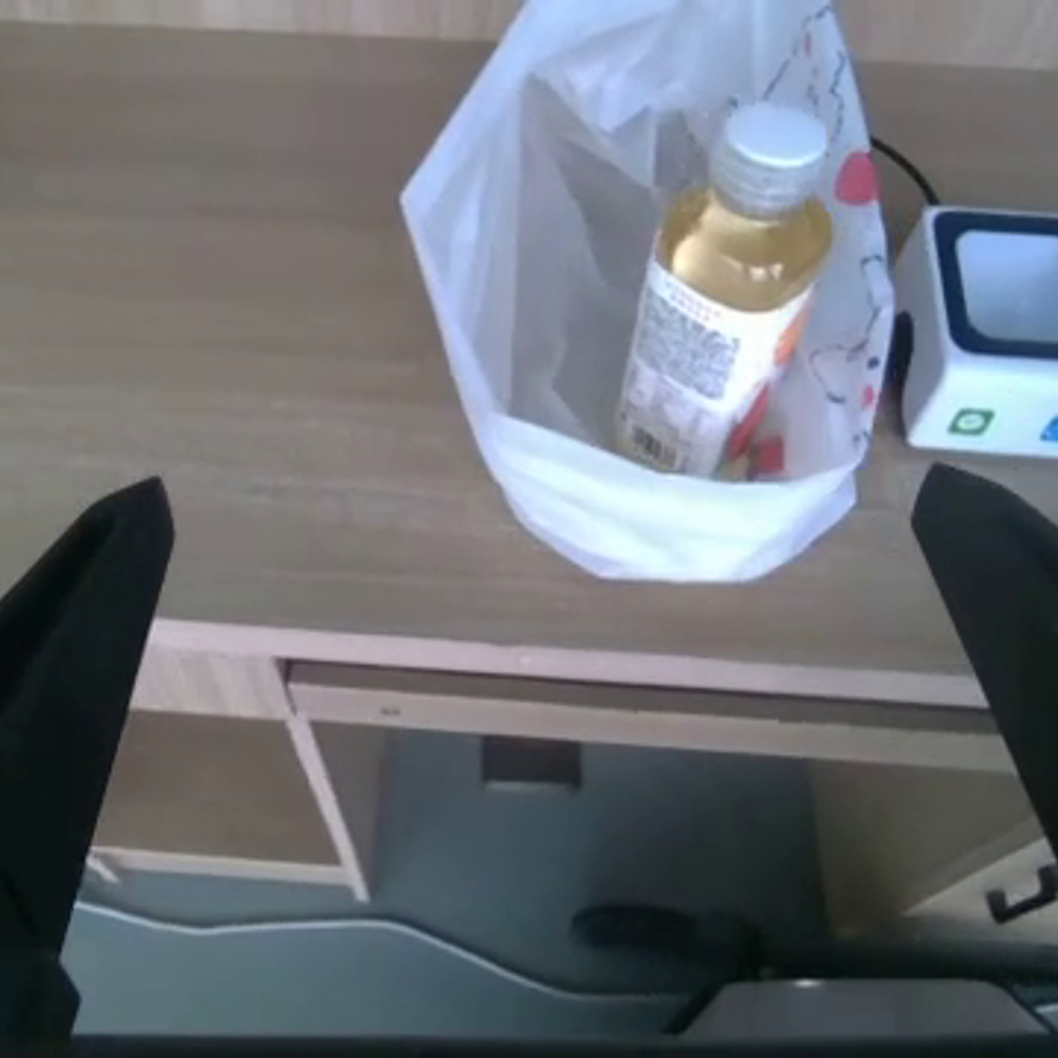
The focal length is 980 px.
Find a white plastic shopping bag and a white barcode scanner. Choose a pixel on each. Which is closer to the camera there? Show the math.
White plastic shopping bag: pixel (615, 77), depth ≈ 56.4 cm
White barcode scanner: pixel (1009, 292), depth ≈ 45.6 cm
Comparison: 45.6 < 56.4
Answer: white barcode scanner
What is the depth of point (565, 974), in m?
0.980
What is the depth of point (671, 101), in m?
0.572
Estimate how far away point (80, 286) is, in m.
0.537
